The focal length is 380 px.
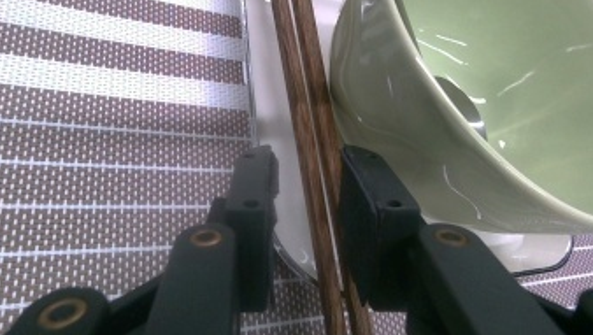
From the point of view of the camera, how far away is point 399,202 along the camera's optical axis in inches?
2.97

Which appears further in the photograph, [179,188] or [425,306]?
[179,188]

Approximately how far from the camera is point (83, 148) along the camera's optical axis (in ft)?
0.37

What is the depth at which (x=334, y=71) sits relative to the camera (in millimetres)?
112

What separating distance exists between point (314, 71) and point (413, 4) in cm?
7.0

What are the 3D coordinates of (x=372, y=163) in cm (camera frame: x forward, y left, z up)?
(9.2, -1.8, 0.1)

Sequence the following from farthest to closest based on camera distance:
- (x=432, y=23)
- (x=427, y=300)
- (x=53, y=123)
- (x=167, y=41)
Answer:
(x=432, y=23) → (x=167, y=41) → (x=53, y=123) → (x=427, y=300)

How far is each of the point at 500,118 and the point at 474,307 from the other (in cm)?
14.7

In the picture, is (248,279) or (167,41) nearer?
(248,279)

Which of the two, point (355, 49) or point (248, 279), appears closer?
point (248, 279)

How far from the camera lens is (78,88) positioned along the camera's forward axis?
0.12m

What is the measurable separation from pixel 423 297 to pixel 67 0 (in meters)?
0.14

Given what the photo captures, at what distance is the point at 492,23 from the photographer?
166 millimetres

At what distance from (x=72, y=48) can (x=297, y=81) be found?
0.08 metres

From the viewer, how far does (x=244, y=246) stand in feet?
0.24

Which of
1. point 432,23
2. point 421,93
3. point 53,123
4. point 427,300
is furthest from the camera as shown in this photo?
point 432,23

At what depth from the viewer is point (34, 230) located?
99 mm

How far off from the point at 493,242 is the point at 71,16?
0.631 ft

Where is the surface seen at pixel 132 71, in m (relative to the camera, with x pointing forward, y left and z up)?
(0.128, 0.057, 0.034)

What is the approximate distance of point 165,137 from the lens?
12.5 centimetres

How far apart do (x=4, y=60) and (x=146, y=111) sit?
0.146 feet

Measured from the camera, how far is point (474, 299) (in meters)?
0.06

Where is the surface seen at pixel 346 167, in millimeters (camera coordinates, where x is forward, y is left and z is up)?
(92, -12, 0)
